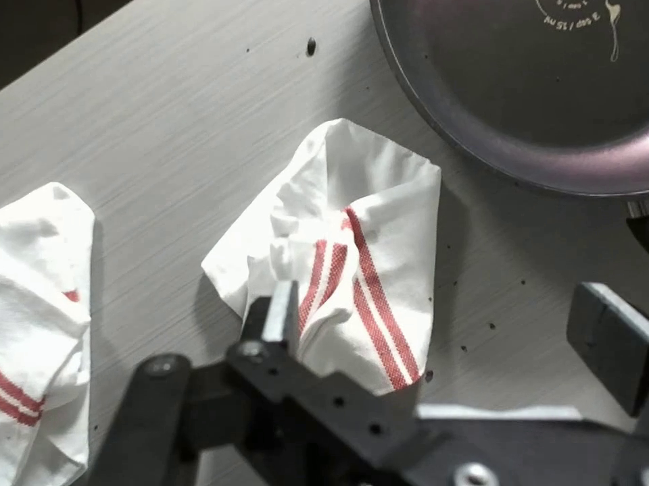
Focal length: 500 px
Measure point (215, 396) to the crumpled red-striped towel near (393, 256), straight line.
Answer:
~25.8 cm
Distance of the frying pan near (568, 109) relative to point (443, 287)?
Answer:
~16.1 cm
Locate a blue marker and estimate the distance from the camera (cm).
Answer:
not in the image
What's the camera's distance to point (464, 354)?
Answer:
~38.6 cm
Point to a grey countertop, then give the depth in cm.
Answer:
(129, 121), 37.9 cm
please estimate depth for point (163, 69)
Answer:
~37.5 cm
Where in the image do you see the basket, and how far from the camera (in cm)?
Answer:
no basket visible
